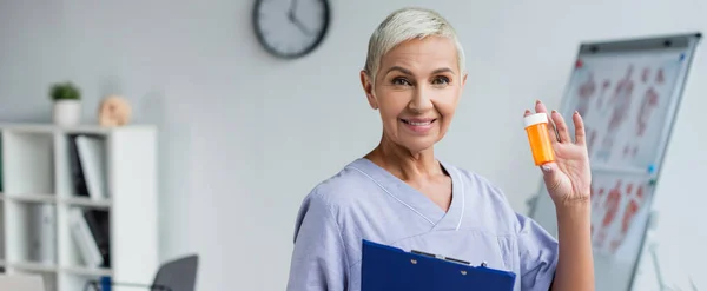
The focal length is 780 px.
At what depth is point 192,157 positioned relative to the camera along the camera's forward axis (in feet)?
11.7

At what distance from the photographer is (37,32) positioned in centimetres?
387

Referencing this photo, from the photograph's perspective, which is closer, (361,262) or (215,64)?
(361,262)

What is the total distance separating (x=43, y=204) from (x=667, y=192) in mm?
2672

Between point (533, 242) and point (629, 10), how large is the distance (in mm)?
1613

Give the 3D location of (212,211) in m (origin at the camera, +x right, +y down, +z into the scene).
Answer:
(-0.64, 0.30, 3.55)

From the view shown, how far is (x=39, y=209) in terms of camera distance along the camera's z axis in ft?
11.9

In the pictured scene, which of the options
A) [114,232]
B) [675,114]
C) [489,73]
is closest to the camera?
[675,114]

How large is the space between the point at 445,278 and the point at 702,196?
5.73 feet

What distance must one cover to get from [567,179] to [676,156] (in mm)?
1562

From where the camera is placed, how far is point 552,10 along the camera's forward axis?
2.72 metres

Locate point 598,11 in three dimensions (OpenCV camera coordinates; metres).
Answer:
(0.83, -0.45, 2.63)

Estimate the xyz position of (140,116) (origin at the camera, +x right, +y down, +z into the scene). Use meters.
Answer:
(-1.00, -0.14, 3.65)

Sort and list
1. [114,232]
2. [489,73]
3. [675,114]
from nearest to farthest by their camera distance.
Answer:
1. [675,114]
2. [489,73]
3. [114,232]

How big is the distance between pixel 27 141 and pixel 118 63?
1.84 feet

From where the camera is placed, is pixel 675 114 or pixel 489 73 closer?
pixel 675 114

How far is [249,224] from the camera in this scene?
3473 mm

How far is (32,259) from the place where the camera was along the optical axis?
369cm

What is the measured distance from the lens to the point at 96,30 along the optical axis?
12.2ft

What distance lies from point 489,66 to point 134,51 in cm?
171

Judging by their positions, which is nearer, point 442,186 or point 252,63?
point 442,186

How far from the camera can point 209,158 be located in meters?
3.53

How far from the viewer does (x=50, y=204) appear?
354 centimetres
